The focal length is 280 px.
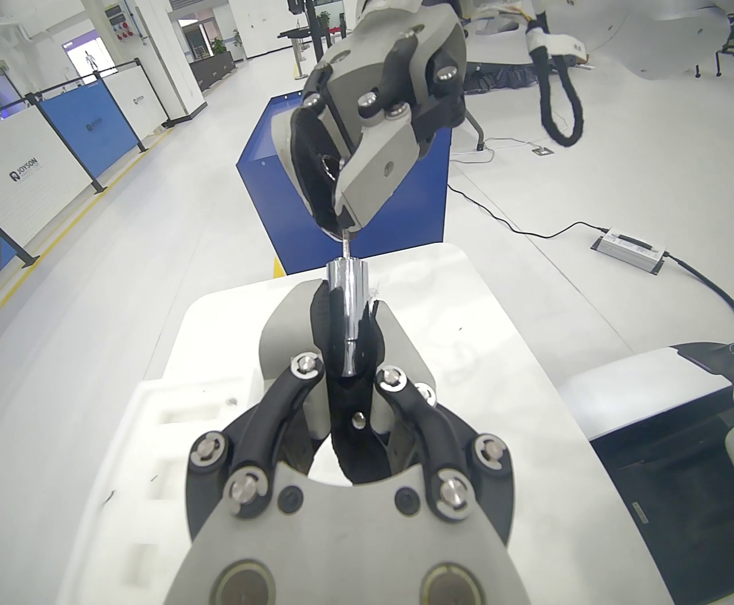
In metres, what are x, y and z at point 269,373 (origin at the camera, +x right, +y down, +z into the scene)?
(-0.030, 0.024, 0.099)

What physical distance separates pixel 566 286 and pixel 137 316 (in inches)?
87.94

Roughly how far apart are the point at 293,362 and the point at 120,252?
2753 mm

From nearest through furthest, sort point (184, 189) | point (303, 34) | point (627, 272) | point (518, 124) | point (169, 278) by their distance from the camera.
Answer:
point (627, 272), point (169, 278), point (303, 34), point (518, 124), point (184, 189)

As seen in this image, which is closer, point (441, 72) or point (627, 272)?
point (441, 72)

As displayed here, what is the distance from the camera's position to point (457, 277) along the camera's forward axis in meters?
0.512

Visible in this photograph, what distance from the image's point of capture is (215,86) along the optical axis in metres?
5.915

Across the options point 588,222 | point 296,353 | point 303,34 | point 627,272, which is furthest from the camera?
point 303,34

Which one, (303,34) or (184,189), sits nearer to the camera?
(303,34)

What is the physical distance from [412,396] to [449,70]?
0.411 ft

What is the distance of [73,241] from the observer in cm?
244.3

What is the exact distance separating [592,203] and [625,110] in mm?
1915

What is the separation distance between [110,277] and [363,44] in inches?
96.66

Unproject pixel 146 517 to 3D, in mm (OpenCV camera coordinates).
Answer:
(-239, 245, 298)

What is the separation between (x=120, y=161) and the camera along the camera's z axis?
3.751m

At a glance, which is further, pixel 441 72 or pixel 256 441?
pixel 441 72

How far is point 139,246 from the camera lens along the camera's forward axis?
2.105m

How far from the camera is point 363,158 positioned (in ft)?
0.352

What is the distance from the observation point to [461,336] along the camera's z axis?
428 mm

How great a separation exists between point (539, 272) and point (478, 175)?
104.3cm

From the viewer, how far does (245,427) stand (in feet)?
0.259

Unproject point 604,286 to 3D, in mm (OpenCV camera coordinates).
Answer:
(1119, -94, 1158)

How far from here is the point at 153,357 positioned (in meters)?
1.318
